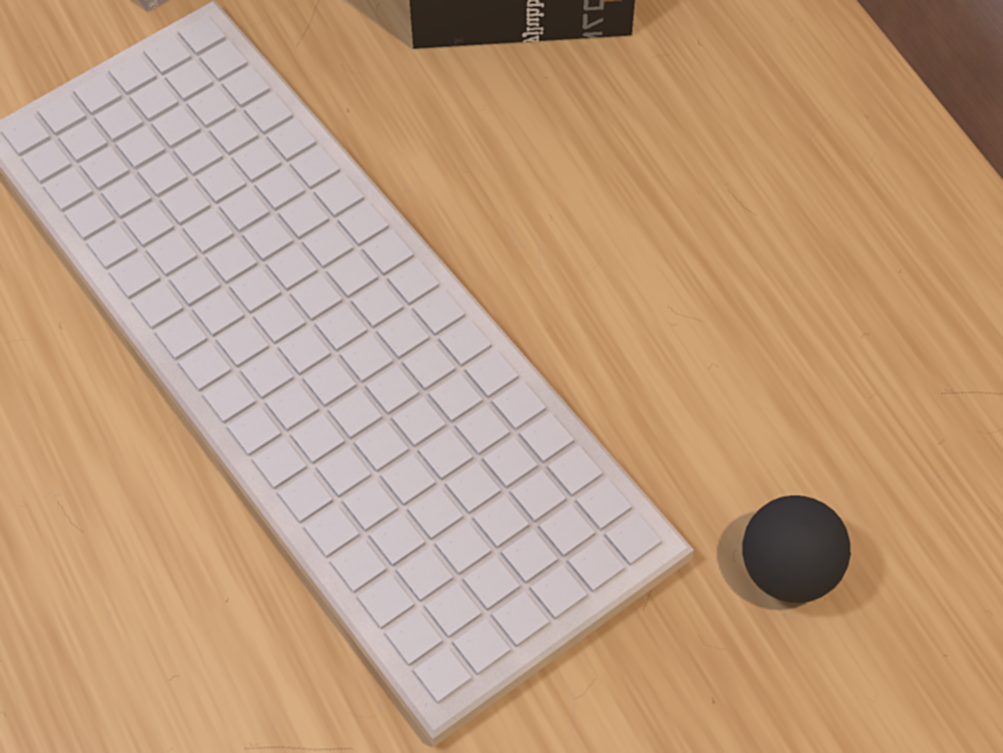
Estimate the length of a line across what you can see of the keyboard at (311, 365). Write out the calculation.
Physical size: about 13.0 cm
Endpoints: (207, 444), (444, 265)
Size in pixels = sqrt((444 - 207)^2 + (444 - 265)^2) = 297 px
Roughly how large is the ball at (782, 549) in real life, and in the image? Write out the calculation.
Physical size: about 4.2 cm
Endpoints: (742, 549), (850, 549)
Size in pixels = 850 - 742 = 108 px
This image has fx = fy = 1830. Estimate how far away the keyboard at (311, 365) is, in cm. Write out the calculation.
Distance from the camera = focal length * physical size / size in pixels = 1830 * 13.0 / 297 = 80.1 cm
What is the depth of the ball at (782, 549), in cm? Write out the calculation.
Distance from the camera = focal length * physical size / size in pixels = 1830 * 4.2 / 108 = 71.2 cm
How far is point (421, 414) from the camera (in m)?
0.76
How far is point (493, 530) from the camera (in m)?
0.74
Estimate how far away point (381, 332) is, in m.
0.78
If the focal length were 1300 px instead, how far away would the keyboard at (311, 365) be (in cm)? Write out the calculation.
Distance from the camera = focal length * physical size / size in pixels = 1300 * 13.0 / 297 = 56.9 cm
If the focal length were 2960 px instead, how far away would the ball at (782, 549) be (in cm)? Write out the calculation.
Distance from the camera = focal length * physical size / size in pixels = 2960 * 4.2 / 108 = 115.1 cm
